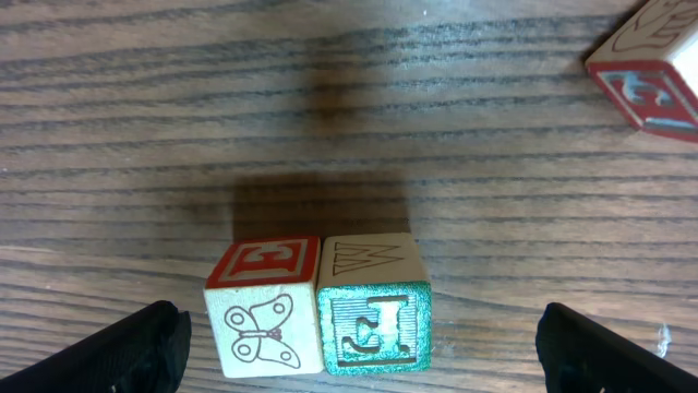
The gripper's remaining advance to be level with the red-marked cube located at column 644, row 66 is 16 mm.
To line the gripper up with the red-marked cube located at column 644, row 66 in its own frame, it must move 64 mm up.
Lining my fingers up with the red-marked cube located at column 644, row 66 takes a sideways move of 69 mm to the right.
